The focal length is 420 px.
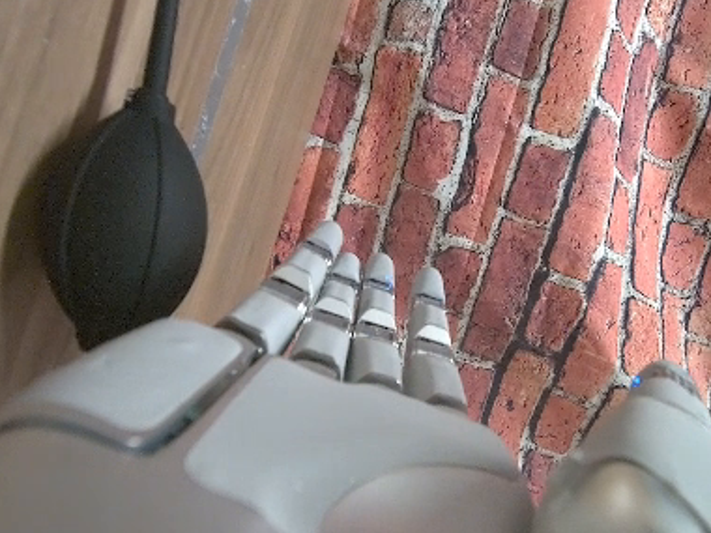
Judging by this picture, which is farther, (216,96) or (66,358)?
(216,96)

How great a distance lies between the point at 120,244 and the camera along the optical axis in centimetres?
15.6

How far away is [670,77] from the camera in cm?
53.8

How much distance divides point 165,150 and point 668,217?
2.119 feet

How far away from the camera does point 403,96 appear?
0.525 m

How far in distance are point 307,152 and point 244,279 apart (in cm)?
19.5

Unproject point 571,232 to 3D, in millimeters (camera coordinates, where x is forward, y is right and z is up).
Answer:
(485, 269, 39)

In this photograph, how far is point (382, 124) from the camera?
1.766 feet

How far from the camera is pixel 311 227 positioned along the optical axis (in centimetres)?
56.0

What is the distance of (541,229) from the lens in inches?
19.44

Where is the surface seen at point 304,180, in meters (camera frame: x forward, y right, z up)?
(0.561, -0.062, 0.102)

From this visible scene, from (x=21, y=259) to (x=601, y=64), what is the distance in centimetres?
56.7

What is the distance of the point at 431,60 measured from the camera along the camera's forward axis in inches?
20.25

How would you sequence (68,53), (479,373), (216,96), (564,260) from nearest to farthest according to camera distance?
(68,53)
(216,96)
(564,260)
(479,373)

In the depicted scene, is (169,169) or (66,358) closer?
(169,169)

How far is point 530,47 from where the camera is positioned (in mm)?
496

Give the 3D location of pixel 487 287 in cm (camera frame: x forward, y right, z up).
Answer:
(51.9, 17.3, -2.5)

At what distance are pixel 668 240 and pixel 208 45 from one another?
2.010 feet

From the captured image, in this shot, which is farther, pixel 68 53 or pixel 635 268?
pixel 635 268

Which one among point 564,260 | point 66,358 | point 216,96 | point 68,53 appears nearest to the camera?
point 68,53

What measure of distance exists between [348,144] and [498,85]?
0.199 metres

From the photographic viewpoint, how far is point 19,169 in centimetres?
15.8

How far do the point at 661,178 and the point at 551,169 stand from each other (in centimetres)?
20.5
